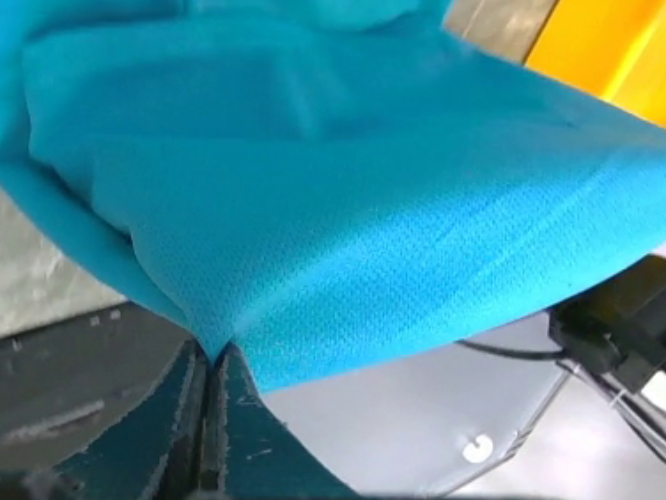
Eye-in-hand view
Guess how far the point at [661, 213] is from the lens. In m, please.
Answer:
~0.228 m
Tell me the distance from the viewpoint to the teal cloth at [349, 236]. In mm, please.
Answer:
~170 mm
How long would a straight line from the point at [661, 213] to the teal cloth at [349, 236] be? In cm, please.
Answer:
~11.3 cm
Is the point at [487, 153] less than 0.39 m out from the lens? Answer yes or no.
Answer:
Yes
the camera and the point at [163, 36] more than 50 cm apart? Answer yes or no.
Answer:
No
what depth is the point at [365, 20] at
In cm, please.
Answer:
~31.3 cm
